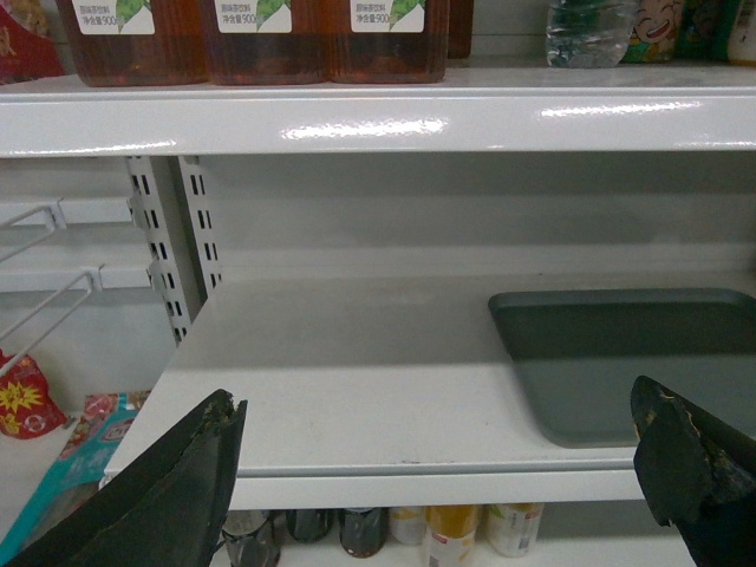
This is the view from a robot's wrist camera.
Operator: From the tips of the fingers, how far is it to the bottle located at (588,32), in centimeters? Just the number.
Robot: 39
